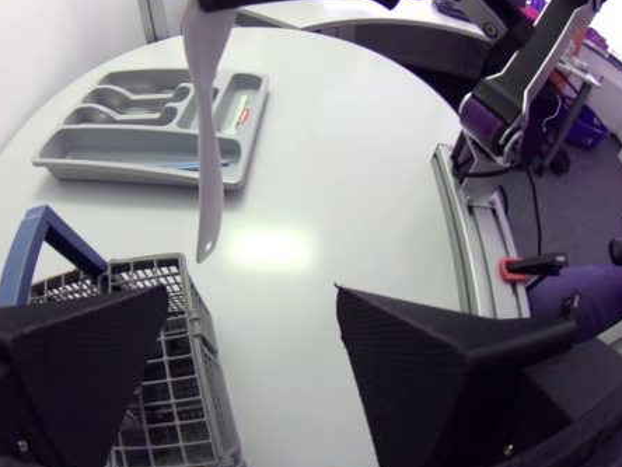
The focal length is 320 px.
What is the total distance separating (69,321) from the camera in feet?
0.156

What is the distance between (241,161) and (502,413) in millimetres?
401

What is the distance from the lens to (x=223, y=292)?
333 mm

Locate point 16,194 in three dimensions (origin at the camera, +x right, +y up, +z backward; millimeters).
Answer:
(-517, 61, -378)

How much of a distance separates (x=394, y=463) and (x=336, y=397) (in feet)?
0.812

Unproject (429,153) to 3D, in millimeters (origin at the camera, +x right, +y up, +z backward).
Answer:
(200, 128, -491)

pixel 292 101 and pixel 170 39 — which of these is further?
pixel 170 39

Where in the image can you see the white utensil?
[205, 138]

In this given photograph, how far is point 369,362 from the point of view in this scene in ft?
0.262

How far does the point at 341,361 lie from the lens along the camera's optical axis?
30.4 centimetres

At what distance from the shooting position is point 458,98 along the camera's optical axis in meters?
1.866

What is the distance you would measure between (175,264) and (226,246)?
0.145 m

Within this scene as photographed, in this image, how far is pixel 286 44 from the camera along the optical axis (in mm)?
696

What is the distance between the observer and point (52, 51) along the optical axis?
1.731 ft

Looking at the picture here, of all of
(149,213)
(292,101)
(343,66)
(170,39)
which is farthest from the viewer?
(170,39)

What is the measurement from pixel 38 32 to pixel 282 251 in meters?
0.831

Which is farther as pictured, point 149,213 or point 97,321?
point 149,213

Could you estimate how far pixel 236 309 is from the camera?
0.325 metres
